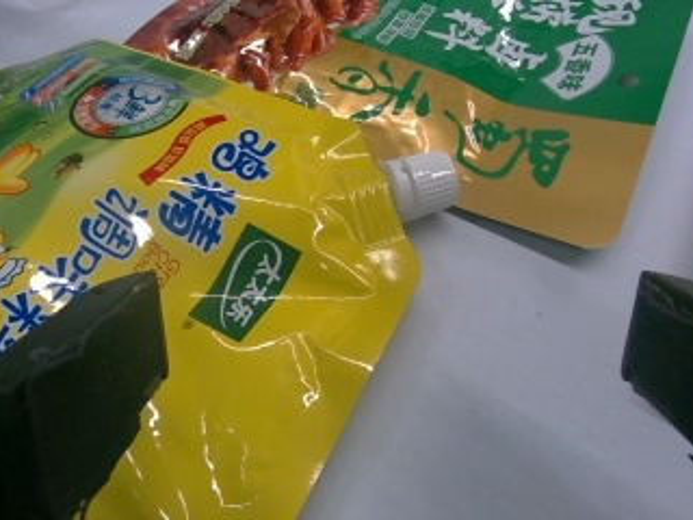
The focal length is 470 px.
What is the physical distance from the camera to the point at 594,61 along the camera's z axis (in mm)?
190

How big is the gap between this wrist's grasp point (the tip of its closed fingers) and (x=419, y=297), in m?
0.042

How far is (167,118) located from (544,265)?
139mm

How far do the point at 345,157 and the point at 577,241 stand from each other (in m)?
0.081

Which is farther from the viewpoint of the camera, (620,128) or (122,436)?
(620,128)

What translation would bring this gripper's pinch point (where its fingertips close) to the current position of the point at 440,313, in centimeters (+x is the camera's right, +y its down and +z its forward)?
(2.0, 1.0, 3.6)

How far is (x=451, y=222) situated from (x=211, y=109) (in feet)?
0.314

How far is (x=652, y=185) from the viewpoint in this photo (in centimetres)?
17.2

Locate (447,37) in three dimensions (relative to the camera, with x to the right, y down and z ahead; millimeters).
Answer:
(44, -98, 206)

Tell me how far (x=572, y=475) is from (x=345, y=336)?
7.0 centimetres

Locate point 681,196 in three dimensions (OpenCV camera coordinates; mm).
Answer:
(122, -23, 168)

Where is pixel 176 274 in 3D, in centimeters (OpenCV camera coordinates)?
(-5.0, 0.4, 13.9)

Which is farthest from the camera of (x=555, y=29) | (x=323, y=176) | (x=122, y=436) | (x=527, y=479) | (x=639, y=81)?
(x=555, y=29)

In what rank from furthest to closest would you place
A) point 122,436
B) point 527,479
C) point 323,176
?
point 323,176
point 527,479
point 122,436

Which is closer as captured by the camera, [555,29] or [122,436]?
[122,436]

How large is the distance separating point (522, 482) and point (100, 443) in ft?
0.340

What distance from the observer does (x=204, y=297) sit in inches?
5.36

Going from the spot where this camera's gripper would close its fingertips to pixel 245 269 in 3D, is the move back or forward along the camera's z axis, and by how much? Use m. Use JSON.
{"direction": "forward", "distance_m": 0.027}

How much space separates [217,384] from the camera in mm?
123

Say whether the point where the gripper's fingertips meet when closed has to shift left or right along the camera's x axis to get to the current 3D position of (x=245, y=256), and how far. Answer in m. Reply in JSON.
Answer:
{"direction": "left", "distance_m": 0.040}

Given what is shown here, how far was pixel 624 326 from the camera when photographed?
5.66 inches

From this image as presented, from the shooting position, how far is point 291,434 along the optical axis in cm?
11.9

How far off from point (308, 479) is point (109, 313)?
6.8cm

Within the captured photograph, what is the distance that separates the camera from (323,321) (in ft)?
0.437

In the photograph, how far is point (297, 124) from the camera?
6.62 inches

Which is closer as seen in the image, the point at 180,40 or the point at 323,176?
the point at 323,176

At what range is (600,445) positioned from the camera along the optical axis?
12.6cm
